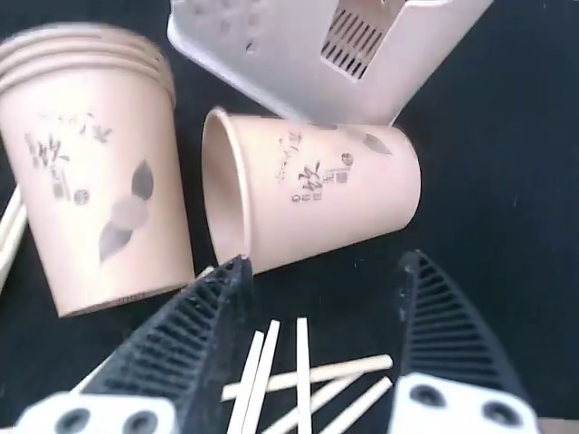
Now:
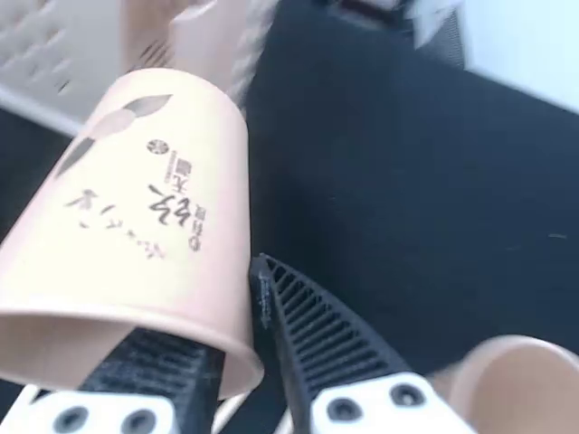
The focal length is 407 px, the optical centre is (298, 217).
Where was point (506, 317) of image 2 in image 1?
out of view
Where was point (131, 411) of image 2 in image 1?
on the gripper
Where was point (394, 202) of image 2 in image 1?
[564, 212]
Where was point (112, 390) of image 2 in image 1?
on the gripper
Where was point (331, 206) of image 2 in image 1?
[492, 205]
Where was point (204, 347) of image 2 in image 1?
on the gripper
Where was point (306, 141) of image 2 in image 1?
[475, 126]
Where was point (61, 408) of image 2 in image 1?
on the gripper
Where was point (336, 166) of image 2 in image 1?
[505, 160]
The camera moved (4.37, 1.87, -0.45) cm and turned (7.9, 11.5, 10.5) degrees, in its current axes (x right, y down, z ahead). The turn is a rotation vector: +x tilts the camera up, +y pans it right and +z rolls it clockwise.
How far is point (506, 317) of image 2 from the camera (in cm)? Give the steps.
Same point in image 1: out of view, so can't triangulate
Depth by eye ≈ 26.8 cm
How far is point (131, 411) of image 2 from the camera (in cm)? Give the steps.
Same point in image 1: it moves with the camera, so can't triangulate
Depth by eye ≈ 7.2 cm
